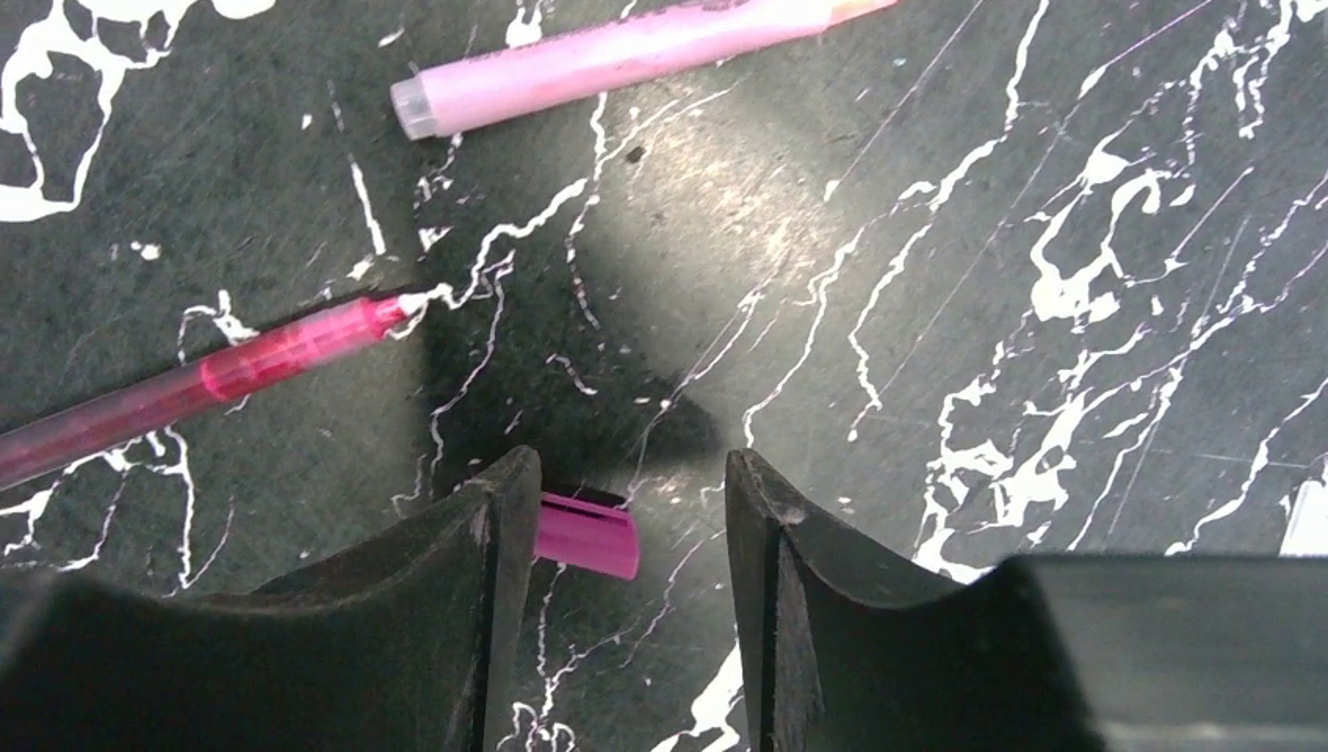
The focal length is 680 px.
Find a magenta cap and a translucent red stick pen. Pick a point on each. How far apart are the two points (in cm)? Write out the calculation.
Magenta cap: pixel (588, 531), depth ≈ 15.2 cm
Translucent red stick pen: pixel (113, 419), depth ≈ 12.9 cm
Gap across the image ≈ 9.3 cm
Depth gap = 15.2 − 12.9 = 2.3 cm
Straight-line distance = √(gap across the image² + depth gap²) = √(9.3² + 2.3²) = 9.6 cm
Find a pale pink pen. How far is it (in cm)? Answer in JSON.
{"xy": [486, 90], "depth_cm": 12.0}
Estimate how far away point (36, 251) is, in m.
0.124
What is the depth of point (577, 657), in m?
0.174
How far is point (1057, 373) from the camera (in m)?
0.171
